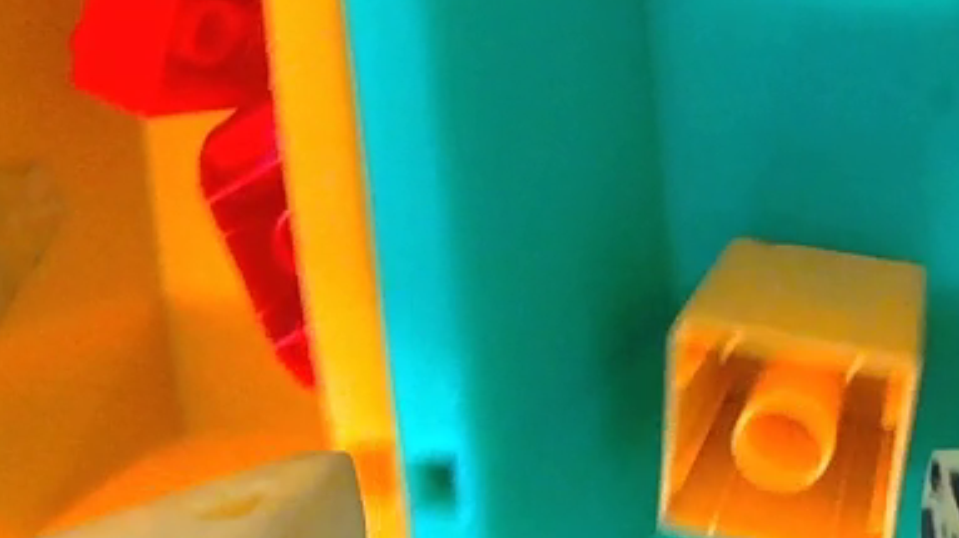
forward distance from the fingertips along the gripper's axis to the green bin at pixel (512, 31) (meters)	0.05
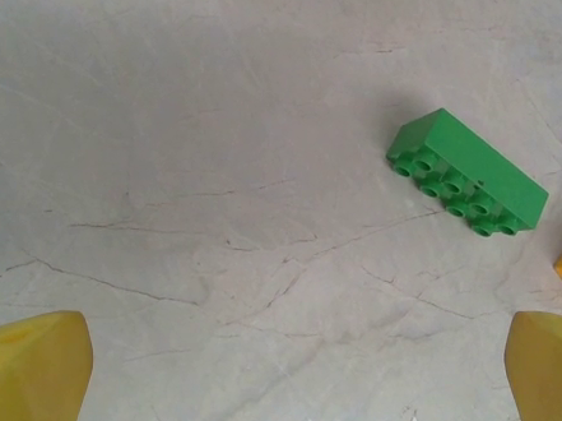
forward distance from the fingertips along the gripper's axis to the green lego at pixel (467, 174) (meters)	0.11
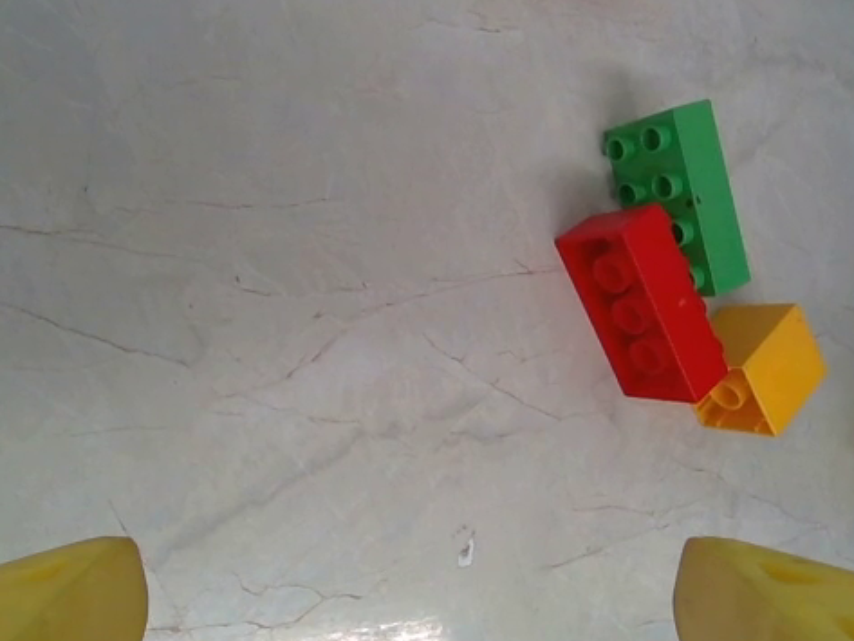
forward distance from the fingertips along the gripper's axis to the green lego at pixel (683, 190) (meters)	0.16
